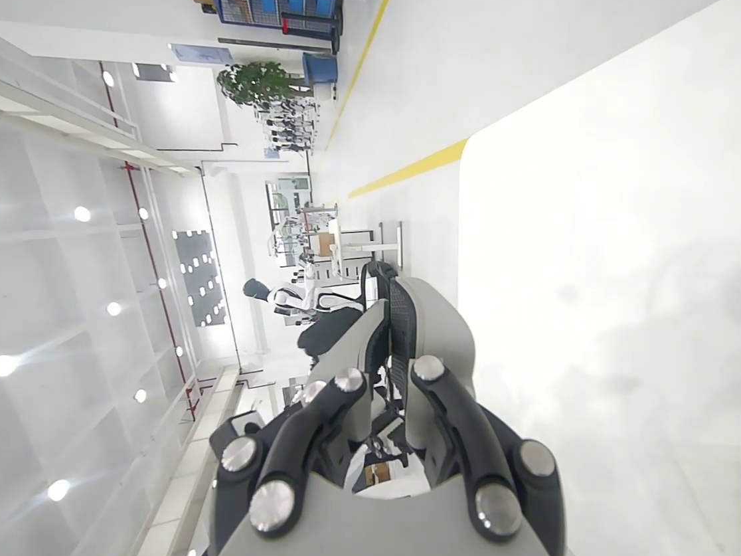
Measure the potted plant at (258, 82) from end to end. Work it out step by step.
Physical size ~ 113.0 cm
Endpoints: (220, 87), (294, 78)
Size in the image = sqrt((294 - 220)**2 + (87 - 78)**2) = 75 px
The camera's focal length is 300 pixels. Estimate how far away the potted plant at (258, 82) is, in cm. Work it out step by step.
Distance = focal length * physical size / size in the image = 300 * 113.0 / 75 = 452.0 cm
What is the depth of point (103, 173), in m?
5.09
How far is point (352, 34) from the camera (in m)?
3.59
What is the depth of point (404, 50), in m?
2.34
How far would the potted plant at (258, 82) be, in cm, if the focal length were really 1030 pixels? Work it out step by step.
Distance = focal length * physical size / size in the image = 1030 * 113.0 / 75 = 1551.9 cm
